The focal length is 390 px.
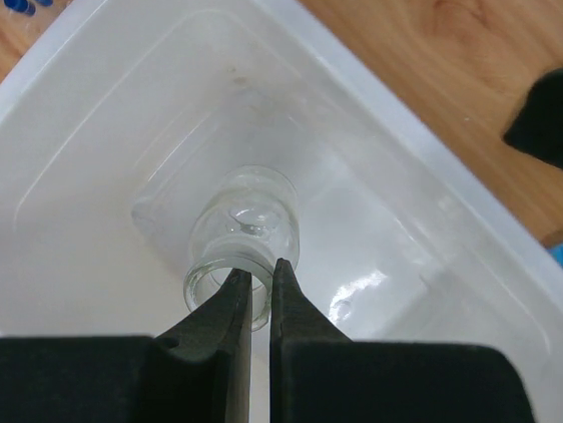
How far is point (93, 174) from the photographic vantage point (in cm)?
28.4

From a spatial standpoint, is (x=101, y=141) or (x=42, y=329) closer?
(x=42, y=329)

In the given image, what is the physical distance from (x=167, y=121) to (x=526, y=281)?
27.9 cm

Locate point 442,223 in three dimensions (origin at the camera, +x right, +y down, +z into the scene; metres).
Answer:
(0.095, 0.007, 0.231)

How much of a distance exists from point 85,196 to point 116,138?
2.18 inches

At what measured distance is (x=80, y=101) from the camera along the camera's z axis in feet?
0.722

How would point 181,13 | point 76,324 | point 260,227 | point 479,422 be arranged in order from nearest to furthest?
point 479,422 → point 260,227 → point 181,13 → point 76,324

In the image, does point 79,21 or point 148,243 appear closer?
point 79,21

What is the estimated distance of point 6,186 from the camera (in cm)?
22.3

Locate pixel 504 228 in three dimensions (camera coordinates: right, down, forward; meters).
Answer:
(0.100, 0.007, 0.173)

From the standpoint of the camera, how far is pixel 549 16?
0.323m

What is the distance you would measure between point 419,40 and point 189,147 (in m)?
0.224

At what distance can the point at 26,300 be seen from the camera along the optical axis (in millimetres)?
222

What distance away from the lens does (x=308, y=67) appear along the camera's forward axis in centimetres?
20.3

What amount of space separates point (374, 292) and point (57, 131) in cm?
28.0

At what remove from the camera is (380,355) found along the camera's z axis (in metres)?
0.032

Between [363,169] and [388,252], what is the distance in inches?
3.07

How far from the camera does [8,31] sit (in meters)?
0.375

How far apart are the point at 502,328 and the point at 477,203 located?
0.139 meters

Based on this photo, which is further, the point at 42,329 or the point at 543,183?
the point at 543,183

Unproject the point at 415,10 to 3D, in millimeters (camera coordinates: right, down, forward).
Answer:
(115, -173, 334)

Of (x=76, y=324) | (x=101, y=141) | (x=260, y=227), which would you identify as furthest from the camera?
(x=101, y=141)

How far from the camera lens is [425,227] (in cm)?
34.8
